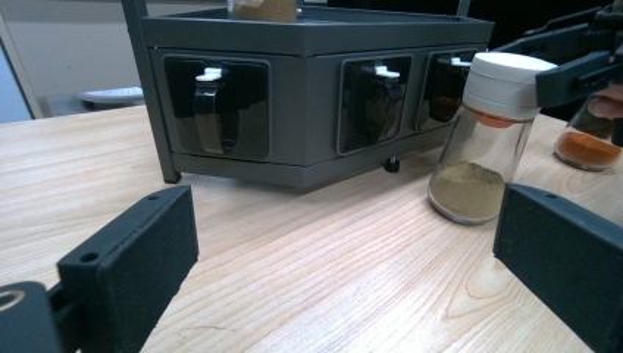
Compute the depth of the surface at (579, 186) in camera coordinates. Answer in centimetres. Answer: 34.5 cm.
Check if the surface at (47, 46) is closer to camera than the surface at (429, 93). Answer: No.
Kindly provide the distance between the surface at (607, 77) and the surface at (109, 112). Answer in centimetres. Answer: 52.1 cm.
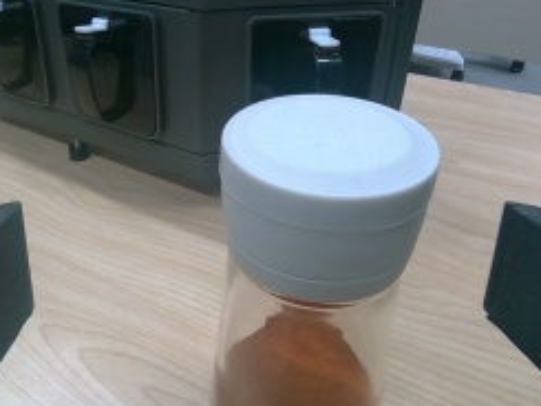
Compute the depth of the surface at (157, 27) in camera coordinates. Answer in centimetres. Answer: 26.3 cm.
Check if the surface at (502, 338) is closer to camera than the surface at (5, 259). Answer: No.
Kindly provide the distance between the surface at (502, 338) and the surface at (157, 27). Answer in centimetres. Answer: 23.6 cm.
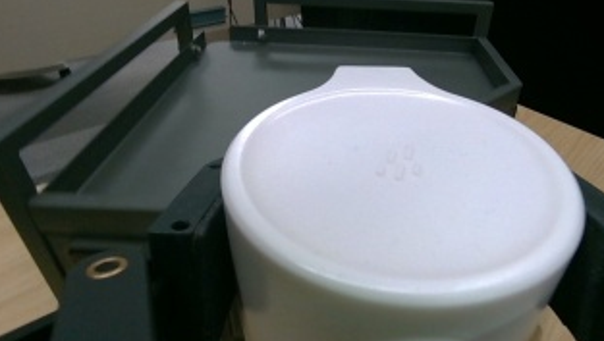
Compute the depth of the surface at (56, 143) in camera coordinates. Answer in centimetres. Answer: 157.8 cm.
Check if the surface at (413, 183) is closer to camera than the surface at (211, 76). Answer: Yes.
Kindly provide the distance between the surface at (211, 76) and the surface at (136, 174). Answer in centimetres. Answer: 13.7 cm.
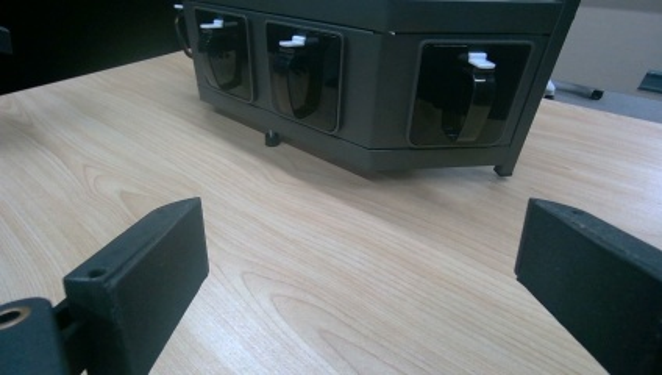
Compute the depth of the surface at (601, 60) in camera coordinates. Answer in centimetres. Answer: 116.4 cm.
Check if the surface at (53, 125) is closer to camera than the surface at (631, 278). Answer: No.
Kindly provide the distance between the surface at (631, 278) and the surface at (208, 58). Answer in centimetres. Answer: 34.4 cm.
